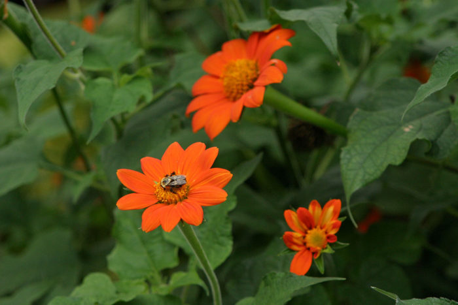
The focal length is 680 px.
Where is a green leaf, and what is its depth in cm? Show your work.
Location: (386, 136)
Edges: (341, 173), (440, 102)
Size in the image = sqrt((440 - 341)^2 + (173 - 102)^2) = 122 px
Actual size ≈ 6.6 cm
Depth = focal length * actual size / size in the image = 680 * 6.6 / 122 = 36.8 cm
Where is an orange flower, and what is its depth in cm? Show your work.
Location: (175, 186)
Edges: (118, 206), (225, 169)
Size in the image = sqrt((225 - 118)^2 + (206 - 169)^2) = 113 px
Actual size ≈ 5.4 cm
Depth = focal length * actual size / size in the image = 680 * 5.4 / 113 = 32.5 cm
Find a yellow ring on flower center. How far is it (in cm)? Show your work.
Location: (239, 78)
Edges: (226, 96), (252, 59)
Size in the image = sqrt((252 - 226)^2 + (96 - 59)^2) = 45 px
Actual size ≈ 2.6 cm
Depth = focal length * actual size / size in the image = 680 * 2.6 / 45 = 39.3 cm
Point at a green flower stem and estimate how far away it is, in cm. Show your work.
Location: (301, 112)
Edges: (264, 93), (346, 134)
Size in the image = sqrt((346 - 264)^2 + (134 - 93)^2) = 92 px
Actual size ≈ 5.5 cm
Depth = focal length * actual size / size in the image = 680 * 5.5 / 92 = 40.7 cm
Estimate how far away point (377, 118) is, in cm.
38.5
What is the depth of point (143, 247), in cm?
39.8
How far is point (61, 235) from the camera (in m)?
0.526
